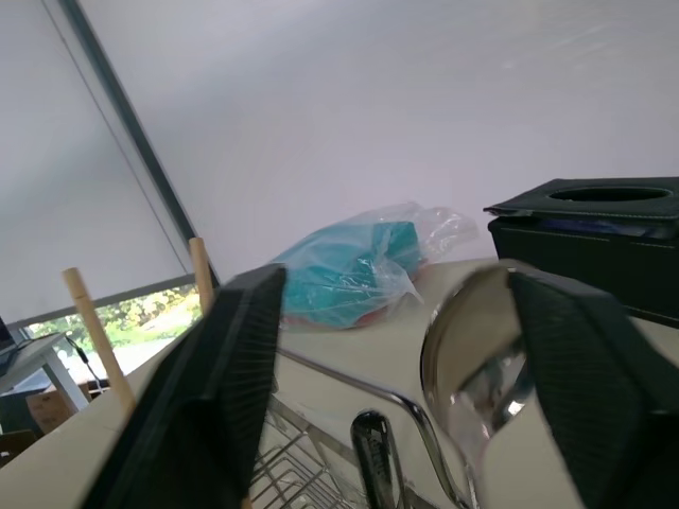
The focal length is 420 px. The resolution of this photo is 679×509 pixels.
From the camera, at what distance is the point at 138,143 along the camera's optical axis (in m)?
0.92

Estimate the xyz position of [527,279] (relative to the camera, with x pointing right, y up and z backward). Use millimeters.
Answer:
(42, -5, -91)

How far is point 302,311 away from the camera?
563mm

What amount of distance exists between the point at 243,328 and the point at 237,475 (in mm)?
24

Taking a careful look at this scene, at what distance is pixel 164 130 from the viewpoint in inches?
34.99

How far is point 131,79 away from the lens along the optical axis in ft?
2.85

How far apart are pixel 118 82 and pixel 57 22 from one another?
0.17 metres

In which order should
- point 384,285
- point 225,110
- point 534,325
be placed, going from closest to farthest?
point 534,325 → point 384,285 → point 225,110

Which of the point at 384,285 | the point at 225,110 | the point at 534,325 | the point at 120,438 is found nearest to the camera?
the point at 120,438

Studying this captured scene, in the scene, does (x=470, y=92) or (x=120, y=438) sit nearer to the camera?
(x=120, y=438)

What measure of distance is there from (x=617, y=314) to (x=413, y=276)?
50.0 centimetres

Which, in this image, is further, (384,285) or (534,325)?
(384,285)

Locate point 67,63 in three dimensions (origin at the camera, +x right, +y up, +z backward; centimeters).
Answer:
(-58.1, 41.9, -89.9)

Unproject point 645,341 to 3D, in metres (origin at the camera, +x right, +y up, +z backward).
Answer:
(0.050, -0.014, -0.066)

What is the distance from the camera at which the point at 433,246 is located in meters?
0.60

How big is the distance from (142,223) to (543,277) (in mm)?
1053

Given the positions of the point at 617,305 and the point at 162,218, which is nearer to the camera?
the point at 617,305

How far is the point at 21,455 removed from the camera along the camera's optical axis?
58.3cm

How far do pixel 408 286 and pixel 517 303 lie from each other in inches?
17.29

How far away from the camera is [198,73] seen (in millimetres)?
799

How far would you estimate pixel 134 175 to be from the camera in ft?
3.13

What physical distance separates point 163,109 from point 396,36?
0.52 metres

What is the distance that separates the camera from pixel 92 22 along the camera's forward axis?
85.4cm
